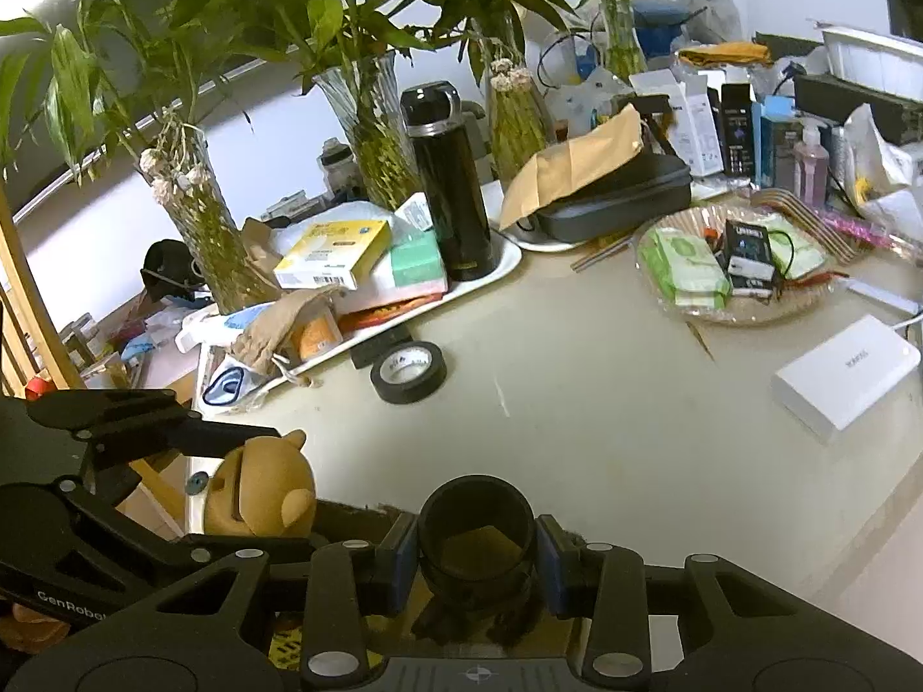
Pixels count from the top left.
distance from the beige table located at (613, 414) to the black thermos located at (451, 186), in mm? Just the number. 311
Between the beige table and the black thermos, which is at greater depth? black thermos
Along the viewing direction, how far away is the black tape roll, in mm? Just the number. 486
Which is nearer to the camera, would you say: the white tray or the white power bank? white power bank
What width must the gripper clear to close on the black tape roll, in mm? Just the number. 73
